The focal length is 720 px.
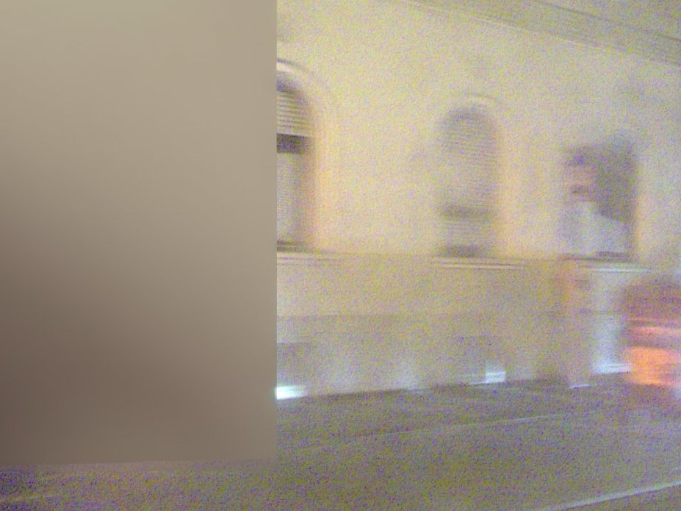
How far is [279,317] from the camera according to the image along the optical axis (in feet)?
26.8

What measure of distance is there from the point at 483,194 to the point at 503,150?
2.18 feet

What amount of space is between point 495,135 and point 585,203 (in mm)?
1525

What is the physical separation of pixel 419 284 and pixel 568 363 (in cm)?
235

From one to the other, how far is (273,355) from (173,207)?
1.93m

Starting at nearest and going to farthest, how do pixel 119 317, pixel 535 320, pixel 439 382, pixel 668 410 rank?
1. pixel 668 410
2. pixel 119 317
3. pixel 439 382
4. pixel 535 320

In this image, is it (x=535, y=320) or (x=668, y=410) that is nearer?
(x=668, y=410)

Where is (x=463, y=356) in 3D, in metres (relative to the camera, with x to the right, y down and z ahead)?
(1.63, 1.27, 9.44)

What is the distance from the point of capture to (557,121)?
10.3m

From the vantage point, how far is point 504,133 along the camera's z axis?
10.0 metres

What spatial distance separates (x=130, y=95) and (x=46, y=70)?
810 mm

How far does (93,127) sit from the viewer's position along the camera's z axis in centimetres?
734

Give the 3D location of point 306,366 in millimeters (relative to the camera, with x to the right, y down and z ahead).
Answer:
(-387, 1230, 8351)

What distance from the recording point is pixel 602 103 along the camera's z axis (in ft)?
35.7

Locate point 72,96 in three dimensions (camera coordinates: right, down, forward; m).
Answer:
(-2.64, -1.50, 7.25)

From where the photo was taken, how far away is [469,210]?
1000 centimetres

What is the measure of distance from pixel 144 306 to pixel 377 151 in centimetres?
336

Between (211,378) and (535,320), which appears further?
(535,320)

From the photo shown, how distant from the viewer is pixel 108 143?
24.3 ft

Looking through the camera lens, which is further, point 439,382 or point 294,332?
point 439,382

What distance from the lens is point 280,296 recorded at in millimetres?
8229

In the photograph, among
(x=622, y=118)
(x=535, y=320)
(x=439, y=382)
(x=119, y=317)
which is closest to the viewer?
(x=119, y=317)

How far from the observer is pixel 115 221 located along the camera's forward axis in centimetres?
740
